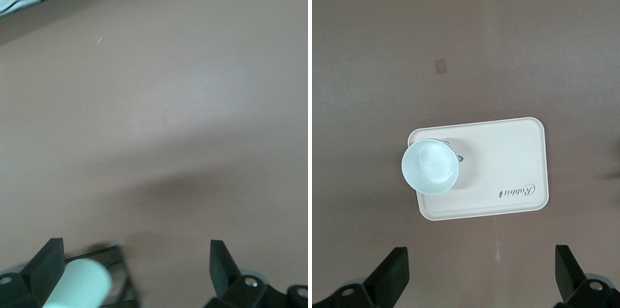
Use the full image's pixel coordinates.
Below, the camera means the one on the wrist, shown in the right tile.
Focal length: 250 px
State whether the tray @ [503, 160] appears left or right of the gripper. Right
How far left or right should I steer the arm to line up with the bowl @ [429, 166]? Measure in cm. 14.4 cm left
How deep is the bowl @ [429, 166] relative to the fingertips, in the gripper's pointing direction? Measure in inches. ~15.4 in
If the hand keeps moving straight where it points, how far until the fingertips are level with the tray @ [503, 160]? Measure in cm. ~41.3 cm
